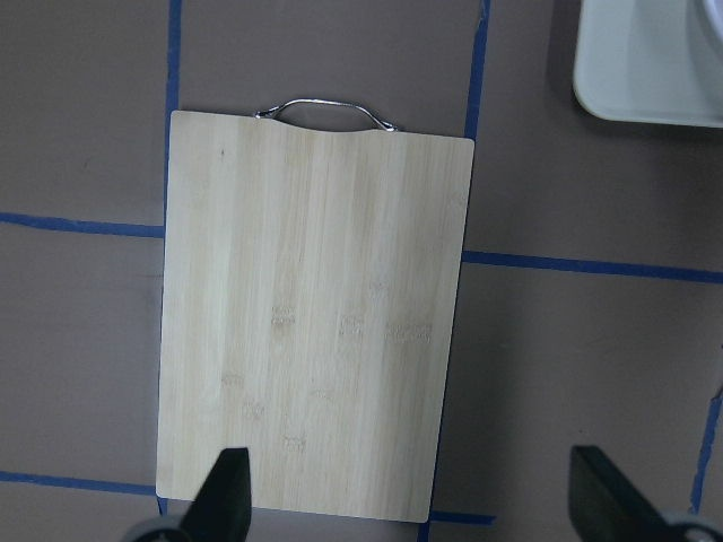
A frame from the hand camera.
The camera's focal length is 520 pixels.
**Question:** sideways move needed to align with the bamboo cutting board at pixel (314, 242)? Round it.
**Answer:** left 6 centimeters

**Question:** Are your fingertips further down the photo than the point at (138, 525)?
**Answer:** no

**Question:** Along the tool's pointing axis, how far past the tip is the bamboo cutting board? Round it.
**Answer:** about 28 centimeters

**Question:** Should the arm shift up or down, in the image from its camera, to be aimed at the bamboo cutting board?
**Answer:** up

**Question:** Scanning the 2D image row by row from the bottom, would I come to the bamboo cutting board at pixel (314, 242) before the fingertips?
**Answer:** no

